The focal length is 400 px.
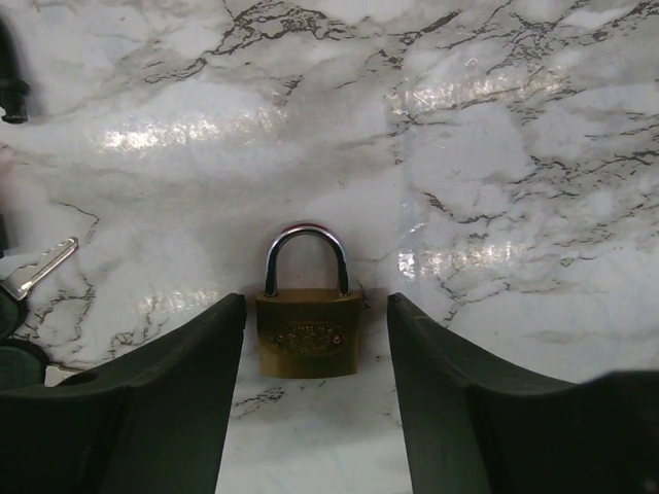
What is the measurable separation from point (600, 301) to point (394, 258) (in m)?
0.09

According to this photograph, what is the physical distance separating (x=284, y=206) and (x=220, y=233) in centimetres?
2.5

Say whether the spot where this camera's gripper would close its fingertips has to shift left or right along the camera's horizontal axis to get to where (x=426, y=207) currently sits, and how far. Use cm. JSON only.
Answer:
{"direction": "right", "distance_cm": 4.1}

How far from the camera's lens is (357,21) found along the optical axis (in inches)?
5.11

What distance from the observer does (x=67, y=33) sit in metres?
0.13

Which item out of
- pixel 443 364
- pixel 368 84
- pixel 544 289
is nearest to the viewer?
pixel 443 364

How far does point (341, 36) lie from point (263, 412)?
0.14m

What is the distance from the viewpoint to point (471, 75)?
135 mm

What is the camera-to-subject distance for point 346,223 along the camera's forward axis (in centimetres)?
14.7

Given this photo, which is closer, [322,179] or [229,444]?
[322,179]

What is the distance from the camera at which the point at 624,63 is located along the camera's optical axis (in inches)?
5.35

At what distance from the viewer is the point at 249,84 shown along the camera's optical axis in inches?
5.26

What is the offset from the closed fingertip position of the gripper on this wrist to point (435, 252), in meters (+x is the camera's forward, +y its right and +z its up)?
(0.001, 0.045, 0.018)

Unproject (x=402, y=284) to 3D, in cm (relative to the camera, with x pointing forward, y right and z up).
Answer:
(15.3, 2.7, -1.2)

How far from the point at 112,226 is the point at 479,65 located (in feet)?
0.46

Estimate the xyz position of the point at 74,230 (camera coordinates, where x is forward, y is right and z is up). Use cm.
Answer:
(14.3, -9.3, 0.8)

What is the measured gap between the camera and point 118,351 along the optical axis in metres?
0.16

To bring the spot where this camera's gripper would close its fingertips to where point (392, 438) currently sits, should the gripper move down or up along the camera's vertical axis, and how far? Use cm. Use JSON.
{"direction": "down", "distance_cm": 6.1}

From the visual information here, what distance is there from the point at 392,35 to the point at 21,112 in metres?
0.12

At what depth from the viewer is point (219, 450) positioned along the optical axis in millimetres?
115

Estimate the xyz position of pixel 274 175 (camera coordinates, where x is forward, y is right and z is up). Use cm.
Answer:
(14.1, -2.0, 2.7)

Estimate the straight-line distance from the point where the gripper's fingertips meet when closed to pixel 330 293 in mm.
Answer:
7

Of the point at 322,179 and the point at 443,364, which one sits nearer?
the point at 443,364

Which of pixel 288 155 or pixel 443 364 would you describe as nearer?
pixel 443 364

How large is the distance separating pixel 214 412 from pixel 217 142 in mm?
86

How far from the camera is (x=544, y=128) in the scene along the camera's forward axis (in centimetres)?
14.0

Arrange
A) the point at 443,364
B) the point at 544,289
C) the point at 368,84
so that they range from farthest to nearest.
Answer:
the point at 544,289 → the point at 368,84 → the point at 443,364
